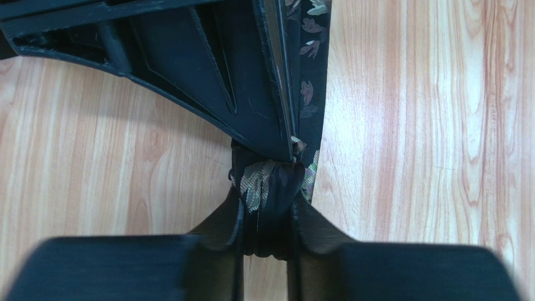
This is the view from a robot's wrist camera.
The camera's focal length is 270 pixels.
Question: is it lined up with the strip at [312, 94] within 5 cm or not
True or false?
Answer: True

